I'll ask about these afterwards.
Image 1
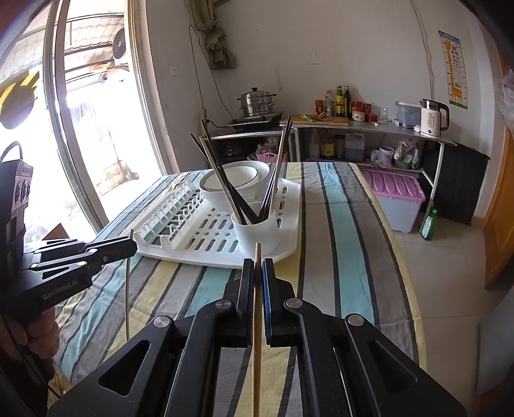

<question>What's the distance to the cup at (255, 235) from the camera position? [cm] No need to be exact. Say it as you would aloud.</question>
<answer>Twenty-eight centimetres</answer>
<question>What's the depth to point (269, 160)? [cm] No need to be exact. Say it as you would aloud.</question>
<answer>One hundred thirty-two centimetres</answer>
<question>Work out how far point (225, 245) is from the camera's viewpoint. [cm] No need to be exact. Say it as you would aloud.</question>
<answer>Thirty-four centimetres</answer>
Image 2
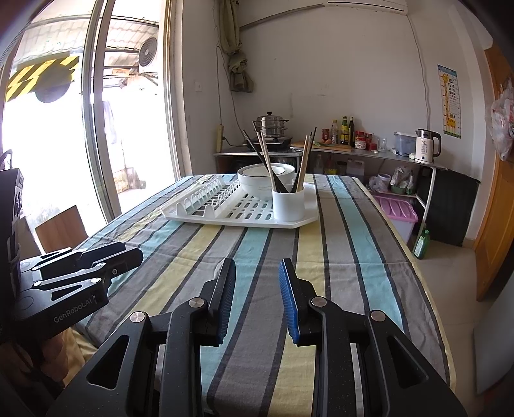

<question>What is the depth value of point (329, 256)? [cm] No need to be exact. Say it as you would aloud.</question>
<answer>Thirty centimetres</answer>
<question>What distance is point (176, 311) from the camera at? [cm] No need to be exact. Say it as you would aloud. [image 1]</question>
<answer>Twenty-four centimetres</answer>
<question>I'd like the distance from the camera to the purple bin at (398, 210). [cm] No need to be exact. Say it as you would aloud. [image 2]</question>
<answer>One hundred twenty centimetres</answer>
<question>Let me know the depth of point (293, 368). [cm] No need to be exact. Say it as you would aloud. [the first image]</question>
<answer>Sixteen centimetres</answer>
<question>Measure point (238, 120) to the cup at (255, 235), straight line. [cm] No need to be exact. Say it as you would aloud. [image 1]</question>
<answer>One hundred twenty-two centimetres</answer>
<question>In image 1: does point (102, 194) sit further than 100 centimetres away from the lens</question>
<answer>Yep</answer>
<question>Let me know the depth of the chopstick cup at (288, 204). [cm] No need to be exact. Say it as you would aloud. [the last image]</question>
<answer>Thirty-eight centimetres</answer>
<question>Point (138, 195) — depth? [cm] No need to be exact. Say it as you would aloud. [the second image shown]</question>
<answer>Two hundred ninety-three centimetres</answer>
